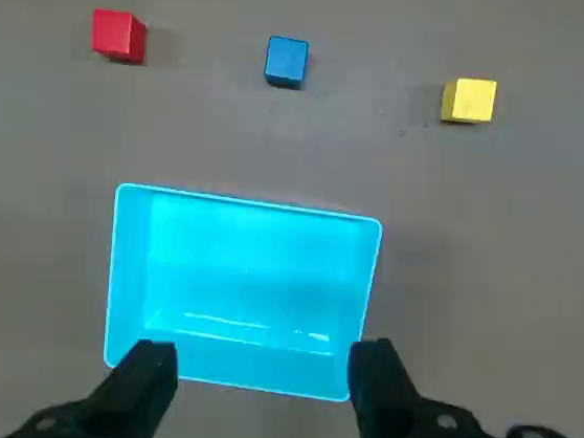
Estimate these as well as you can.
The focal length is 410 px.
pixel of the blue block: (285, 60)
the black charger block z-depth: black charger block not visible
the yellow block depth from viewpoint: 504 mm
